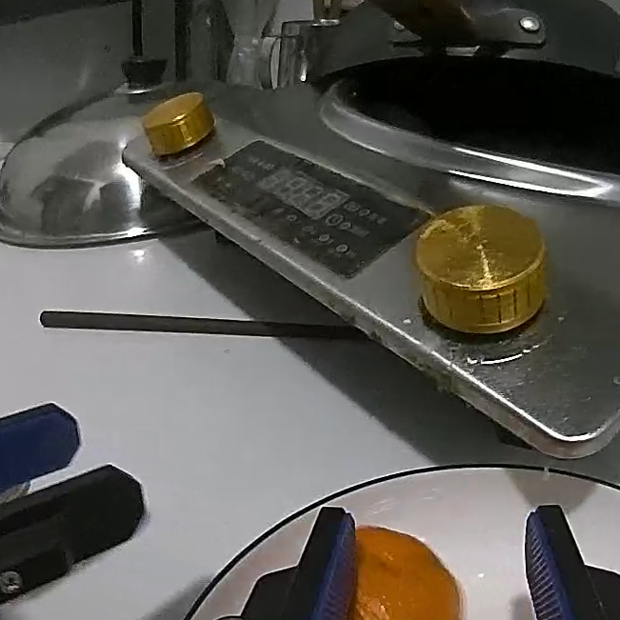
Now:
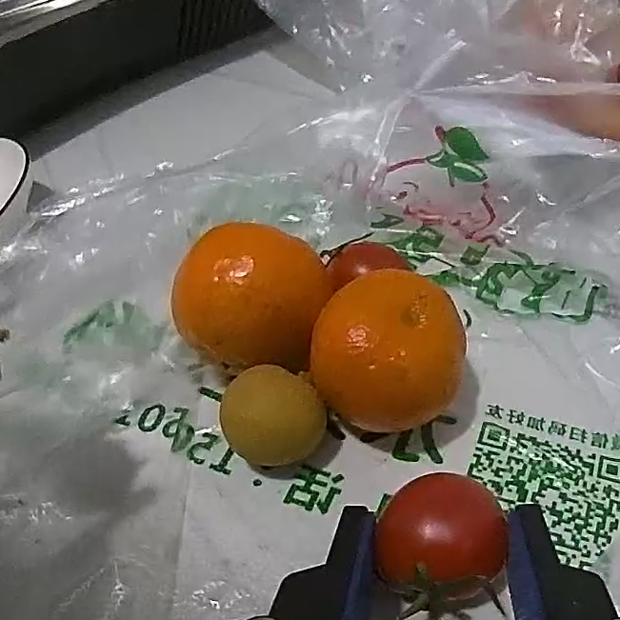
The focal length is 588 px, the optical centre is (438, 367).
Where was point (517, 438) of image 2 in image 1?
out of view
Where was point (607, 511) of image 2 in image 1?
out of view
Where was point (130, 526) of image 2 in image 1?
out of view
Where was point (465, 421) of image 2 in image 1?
out of view
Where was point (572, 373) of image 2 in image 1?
out of view
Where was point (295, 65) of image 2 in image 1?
out of view
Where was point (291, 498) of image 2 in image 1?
out of view
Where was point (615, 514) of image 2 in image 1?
out of view
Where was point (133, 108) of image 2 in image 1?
out of view
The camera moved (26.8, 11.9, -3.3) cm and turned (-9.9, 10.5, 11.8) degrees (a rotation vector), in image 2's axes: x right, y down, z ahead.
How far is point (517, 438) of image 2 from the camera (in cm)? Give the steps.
Same point in image 1: out of view, so can't triangulate
Depth ~ 15.9 cm
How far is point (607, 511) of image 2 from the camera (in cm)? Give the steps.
Same point in image 1: out of view, so can't triangulate
Depth ~ 14.4 cm
